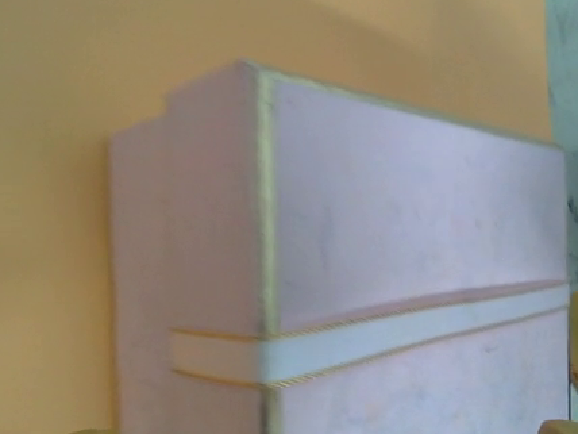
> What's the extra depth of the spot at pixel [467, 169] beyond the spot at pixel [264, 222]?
Roughly 0.049m.
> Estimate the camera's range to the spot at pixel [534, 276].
I'd estimate 0.173m.
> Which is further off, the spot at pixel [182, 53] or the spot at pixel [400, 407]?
The more distant is the spot at pixel [182, 53].
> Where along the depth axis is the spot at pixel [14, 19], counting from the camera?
Estimated at 0.139m.
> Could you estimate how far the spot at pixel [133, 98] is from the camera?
It's 0.158m away.
